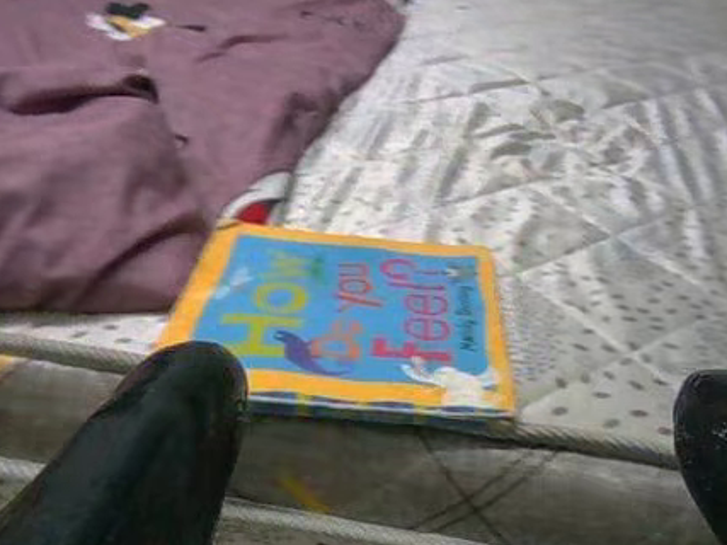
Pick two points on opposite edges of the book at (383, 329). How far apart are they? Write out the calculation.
Actual size ≈ 19.3 cm
Edges: (174, 309), (504, 342)
Apparent size = √((504 - 174)² + (342 - 309)²) = 332 px
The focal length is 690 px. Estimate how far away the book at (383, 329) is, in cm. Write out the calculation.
Depth = focal length × actual size / apparent size = 690 × 19.3 / 332 = 40.1 cm
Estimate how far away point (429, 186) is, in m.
0.567
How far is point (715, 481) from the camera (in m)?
0.091
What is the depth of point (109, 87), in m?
0.450
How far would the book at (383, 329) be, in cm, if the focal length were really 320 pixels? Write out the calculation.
Depth = focal length × actual size / apparent size = 320 × 19.3 / 332 = 18.6 cm
